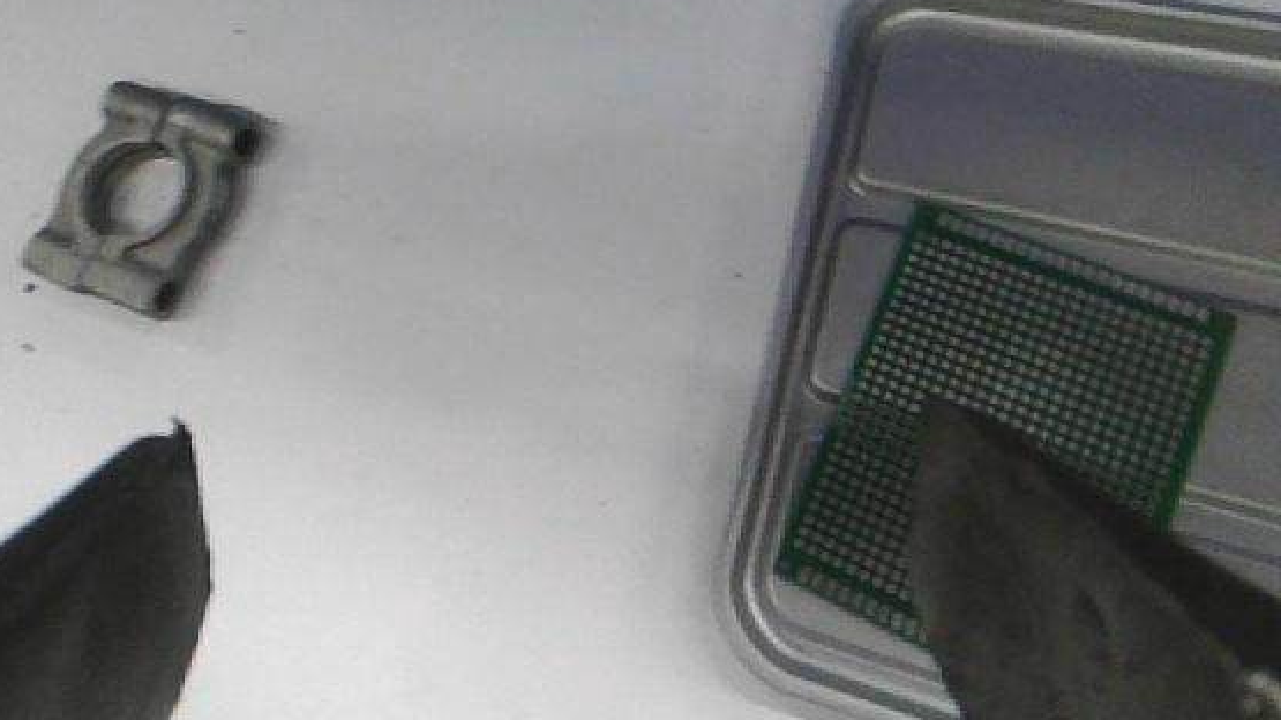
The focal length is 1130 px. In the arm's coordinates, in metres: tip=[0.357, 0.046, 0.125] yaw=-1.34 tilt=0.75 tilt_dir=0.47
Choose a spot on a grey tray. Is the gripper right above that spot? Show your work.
Grey tray: at (1099, 123)
Where the gripper would land: (698, 567)
Gap right in the picture ≈ 0.087 m
Gap up in the picture ≈ 0.083 m
Picture right, in the arm's axes = (cos(yaw), sin(yaw)) = (cos(-1.34), sin(-1.34)) = (0.229, -0.973)
Picture up, in the arm's axes = (-sin(yaw), cos(yaw)) = (0.973, 0.229)
Move = gap right · picture right + gap up · picture up = 0.087 · (0.229, -0.973) + 0.083 · (0.973, 0.229) = (0.101, -0.066) m
Target = tip + move = (0.357, 0.046) + (0.101, -0.066) = (0.458, -0.020) m
Length of the move = √(0.101² + (-0.066)²) = 0.121 m
Lined up (within 0.02 m)? 0.121 ≥ 0.02, so no
